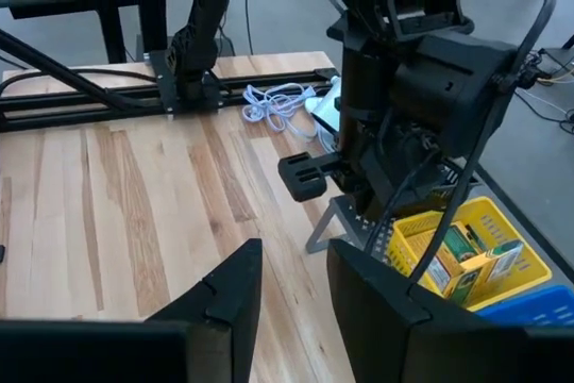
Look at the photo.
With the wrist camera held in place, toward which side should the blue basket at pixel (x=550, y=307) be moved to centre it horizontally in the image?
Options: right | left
left
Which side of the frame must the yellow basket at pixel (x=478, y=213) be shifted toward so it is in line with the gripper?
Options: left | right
left
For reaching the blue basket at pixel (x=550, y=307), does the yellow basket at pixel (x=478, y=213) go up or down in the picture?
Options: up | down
down
